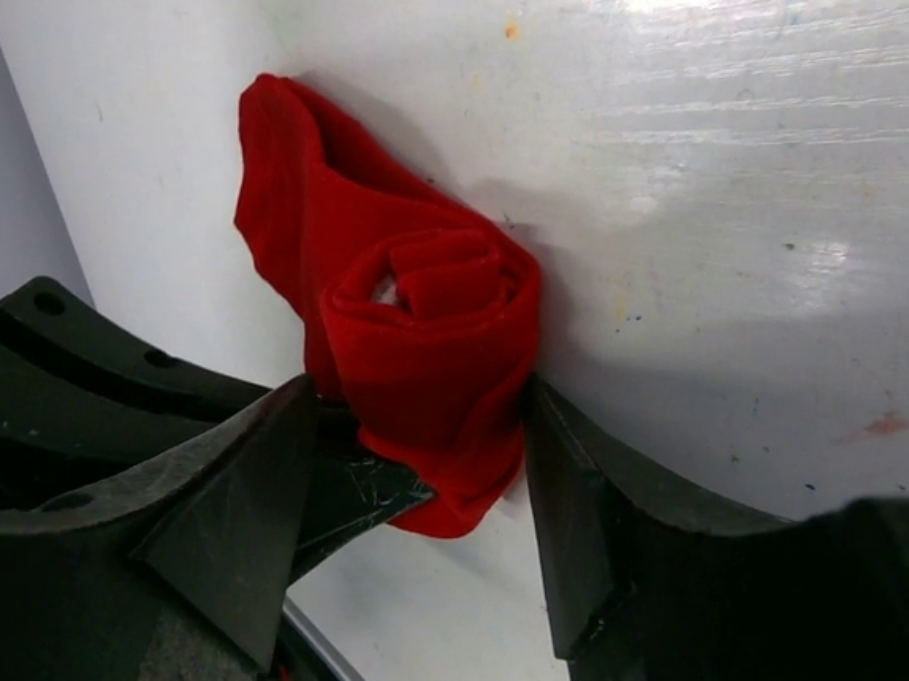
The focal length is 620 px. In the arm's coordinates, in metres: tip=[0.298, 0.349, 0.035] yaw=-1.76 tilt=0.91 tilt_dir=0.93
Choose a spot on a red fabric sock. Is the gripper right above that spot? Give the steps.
Red fabric sock: at (429, 363)
Spot straight below the gripper: (484, 360)
Error right in the image ≈ 0.013 m, ignoring height (the point only appears left of the landing spot because of the viewpoint)
Error up in the image ≈ 0.018 m
Image right, in the arm's axes = (cos(yaw), sin(yaw)) = (cos(-1.76), sin(-1.76)) = (-0.188, -0.982)
Image up, in the arm's axes = (-sin(yaw), cos(yaw)) = (0.982, -0.188)
Move = error right × image right + error up × image up = 0.013 × (-0.188, -0.982) + 0.018 × (0.982, -0.188) = (0.015, -0.016) m
Target = tip + move = (0.298, 0.349) + (0.015, -0.016) = (0.313, 0.333) m
Length of the move = √(0.015² + (-0.016)²) = 0.022 m
Lined up (within 0.02 m)? 0.022 ≥ 0.02, so no
